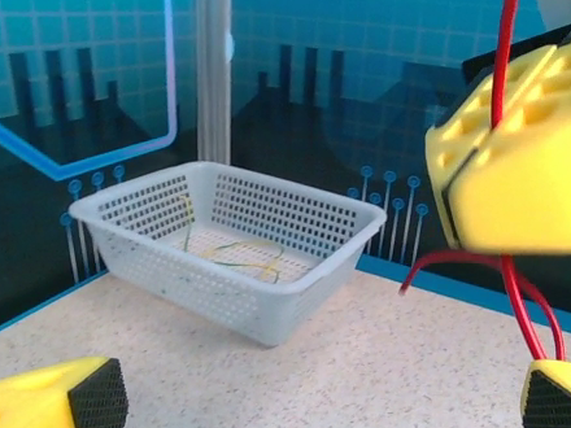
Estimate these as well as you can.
Does the spot at pixel (436, 18) sit beyond the 400 mm mark from the camera?

yes

Give me the direct distance from the spot at pixel (432, 55) to the spot at pixel (436, 18). Answer in mm. Number only.

45

The spot at pixel (96, 349) or the spot at pixel (432, 55): which one is farther away from the camera?

spot at pixel (432, 55)

distance the spot at pixel (96, 349) and the spot at pixel (101, 301)
Answer in mm. Number only.

96

